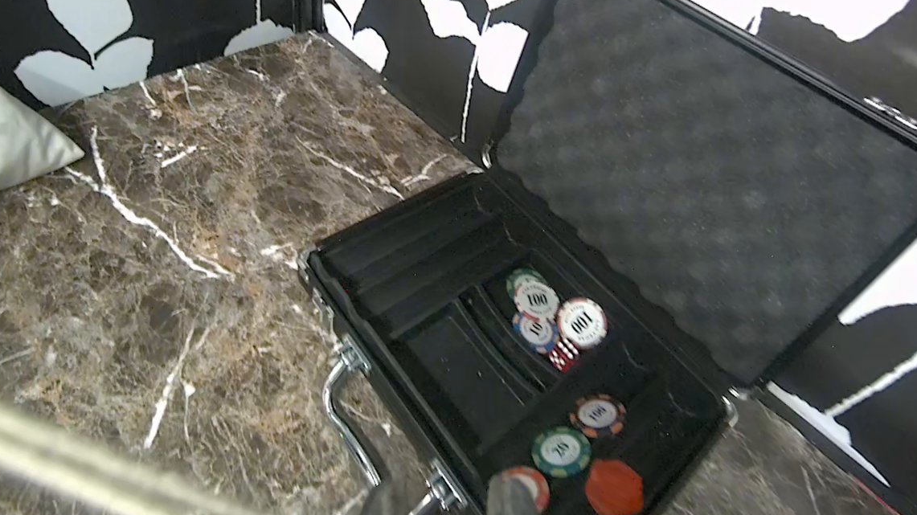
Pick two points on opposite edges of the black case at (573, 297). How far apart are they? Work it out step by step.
True span: about 32.9 cm
Edge pixels: (432, 466), (779, 53)
Apparent span = sqrt((779 - 432)^2 + (466 - 53)^2) = 539 px
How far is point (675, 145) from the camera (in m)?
0.405
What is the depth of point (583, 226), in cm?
48.0
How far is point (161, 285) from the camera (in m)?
0.411
